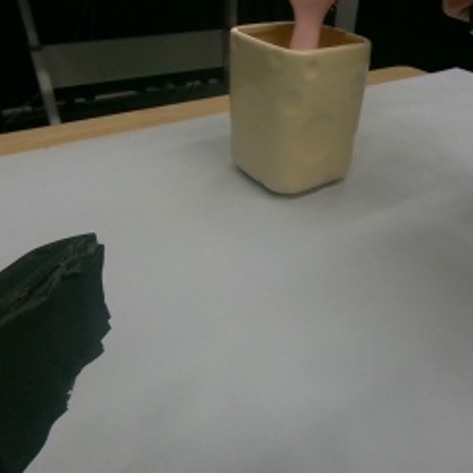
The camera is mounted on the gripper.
| width across the cup | 9.8 cm |
| the cup camera range | 28.2 cm |
